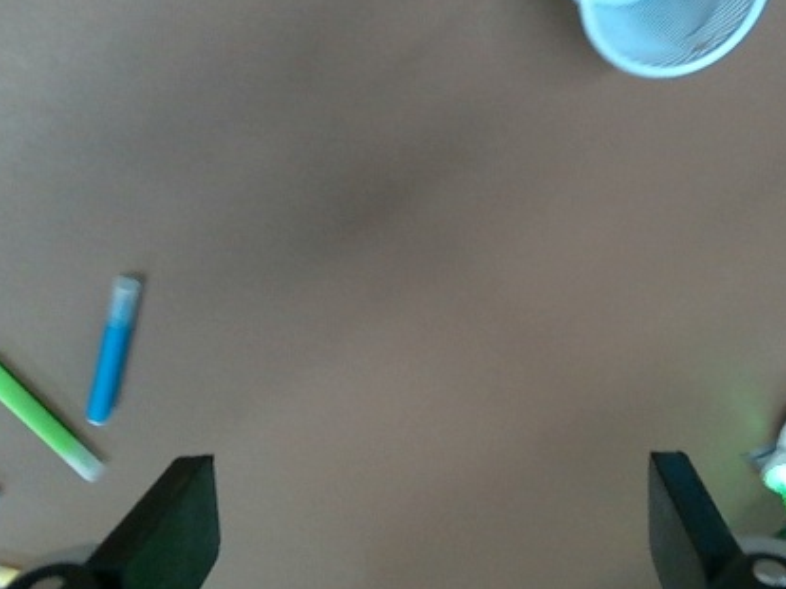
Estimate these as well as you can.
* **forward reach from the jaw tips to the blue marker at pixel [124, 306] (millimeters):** 327
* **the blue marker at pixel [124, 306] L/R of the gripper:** left
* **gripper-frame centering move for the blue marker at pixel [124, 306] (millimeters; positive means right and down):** (-227, 52)
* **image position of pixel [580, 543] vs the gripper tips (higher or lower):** lower
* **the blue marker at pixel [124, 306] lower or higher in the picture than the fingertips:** higher
